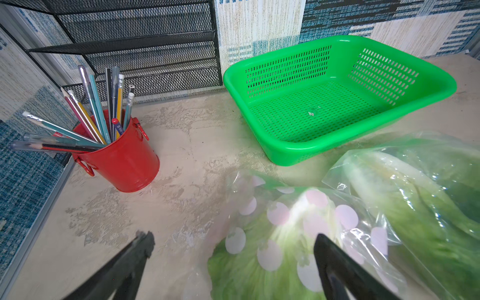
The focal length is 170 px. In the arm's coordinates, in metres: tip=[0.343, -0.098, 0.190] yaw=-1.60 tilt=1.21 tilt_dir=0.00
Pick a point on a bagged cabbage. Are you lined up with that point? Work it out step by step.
Bagged cabbage: pixel (257, 263)
Where the gripper would land, going straight down: (239, 269)
Offset right in the image ≈ 0.018 m
Offset up in the image ≈ 0.004 m
Image right, in the arm's axes = (cos(yaw), sin(yaw)) = (cos(-1.60), sin(-1.60)) = (-0.029, -1.000)
Image up, in the arm's axes = (-sin(yaw), cos(yaw)) = (1.000, -0.029)
Move = offset right × image right + offset up × image up = 0.018 × (-0.029, -1.000) + 0.004 × (1.000, -0.029) = (0.003, -0.018) m
New position = tip + move = (0.343, -0.098) + (0.003, -0.018) = (0.346, -0.116) m
Length of the move = √(0.003² + (-0.018)²) = 0.018 m
Lined up (within 0.02 m)? 0.018 < 0.02, so yes
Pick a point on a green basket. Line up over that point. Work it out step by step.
Green basket: pixel (315, 93)
Where the gripper would land, going straight down: (239, 269)
Offset right in the image ≈ 0.208 m
Offset up in the image ≈ 0.362 m
Image right, in the arm's axes = (cos(yaw), sin(yaw)) = (cos(-1.60), sin(-1.60)) = (-0.029, -1.000)
Image up, in the arm's axes = (-sin(yaw), cos(yaw)) = (1.000, -0.029)
Move = offset right × image right + offset up × image up = 0.208 × (-0.029, -1.000) + 0.362 × (1.000, -0.029) = (0.356, -0.218) m
New position = tip + move = (0.343, -0.098) + (0.356, -0.218) = (0.699, -0.316) m
Length of the move = √(0.356² + (-0.218)²) = 0.417 m
Already lined up (within 0.02 m)? 0.417 ≥ 0.02, so no
